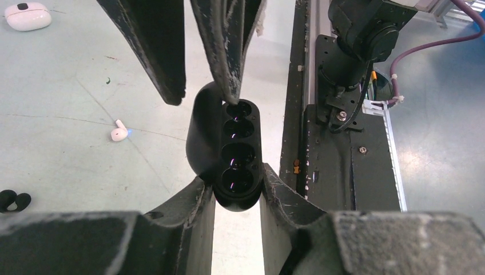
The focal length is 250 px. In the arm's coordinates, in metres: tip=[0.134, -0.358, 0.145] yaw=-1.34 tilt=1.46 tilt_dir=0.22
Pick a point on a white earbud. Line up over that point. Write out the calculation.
White earbud: pixel (120, 132)
Spot straight below the gripper: (240, 167)
Error right in the picture ~ -0.131 m
Error up in the picture ~ 0.101 m
Picture right, in the arm's axes = (cos(yaw), sin(yaw)) = (cos(-1.34), sin(-1.34)) = (0.229, -0.973)
Picture up, in the arm's axes = (-sin(yaw), cos(yaw)) = (0.973, 0.229)
Move = error right * picture right + error up * picture up = -0.131 * (0.229, -0.973) + 0.101 * (0.973, 0.229) = (0.068, 0.151) m
Target = tip + move = (0.134, -0.358) + (0.068, 0.151) = (0.202, -0.207) m
Length of the move = sqrt(0.068**2 + 0.151**2) = 0.166 m
Lined up before moving (within 0.02 m)? 0.166 >= 0.02, so no
